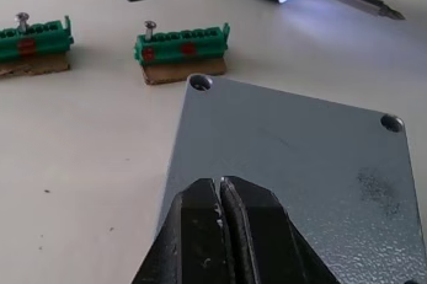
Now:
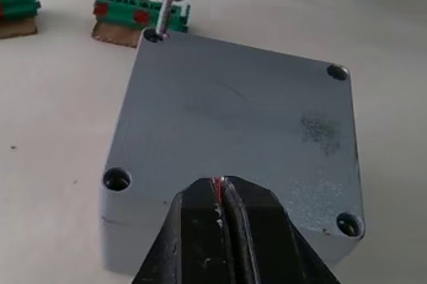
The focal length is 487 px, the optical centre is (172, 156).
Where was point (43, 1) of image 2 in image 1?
[76, 37]
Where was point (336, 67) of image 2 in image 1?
[390, 117]
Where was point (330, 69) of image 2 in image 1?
[384, 119]
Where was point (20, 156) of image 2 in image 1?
[56, 203]
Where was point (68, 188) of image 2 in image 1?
[106, 238]
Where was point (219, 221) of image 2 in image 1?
on the gripper
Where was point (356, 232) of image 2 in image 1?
out of view
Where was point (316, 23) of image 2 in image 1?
[355, 61]
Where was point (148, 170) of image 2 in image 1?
hidden
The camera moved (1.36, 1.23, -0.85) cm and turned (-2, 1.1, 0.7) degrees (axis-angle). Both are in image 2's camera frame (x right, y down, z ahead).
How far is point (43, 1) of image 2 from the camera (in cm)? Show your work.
Match in image 1: (76, 37)
Lens distortion: small
With the camera's turn undone = (76, 37) rotated by (2, -1.1, -0.7) degrees = (64, 20)
Disparity in x = 64 − 43 = 21 px
Pixels from centre = 64 − 172 = -108 px
Depth = (focal length × move right − pixels from centre × move ahead) / disparity = (487 × 1.36 − (-108) × (-0.85)) / 21 = (662.32 − 91.8) / 21 = 570.52 / 21 = 27.2 cm
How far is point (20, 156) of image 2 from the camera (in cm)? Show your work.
Match in image 1: (56, 203)
Lens distortion: small
With the camera's turn undone = (56, 203) rotated by (2, -1.1, -0.7) degrees = (47, 188)
Disparity in y = 188 − 156 = 32 px
Pixels from centre = 188 − 156 = 32 px
Depth = (focal length × move down − pixels from centre × move ahead) / disparity = (487 × 1.23 − 32 × (-0.85)) / 32 = (599.01 − (-27.2)) / 32 = 626.21 / 32 = 19.6 cm
